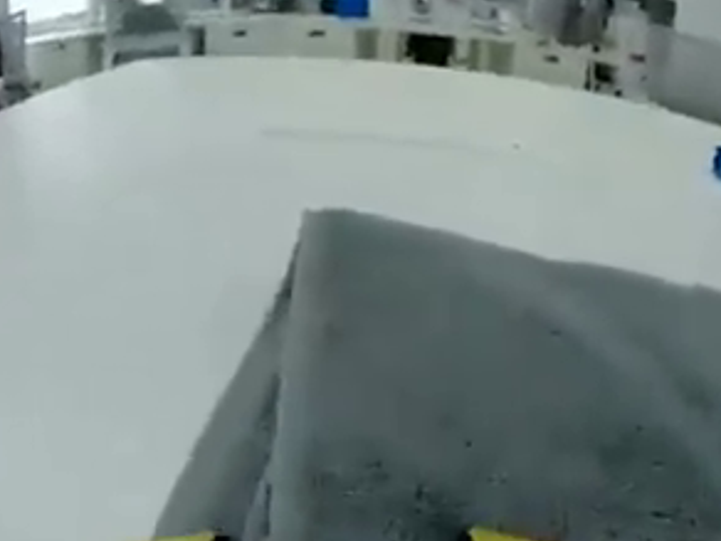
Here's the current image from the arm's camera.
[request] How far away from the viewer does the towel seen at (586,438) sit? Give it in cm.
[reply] About 13.3cm
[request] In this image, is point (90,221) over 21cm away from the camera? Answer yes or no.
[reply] Yes
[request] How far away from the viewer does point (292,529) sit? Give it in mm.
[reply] About 108mm
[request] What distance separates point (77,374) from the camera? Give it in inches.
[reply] About 7.0in
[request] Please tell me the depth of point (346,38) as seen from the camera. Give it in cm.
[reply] About 253.7cm
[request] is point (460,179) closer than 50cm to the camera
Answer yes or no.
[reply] Yes
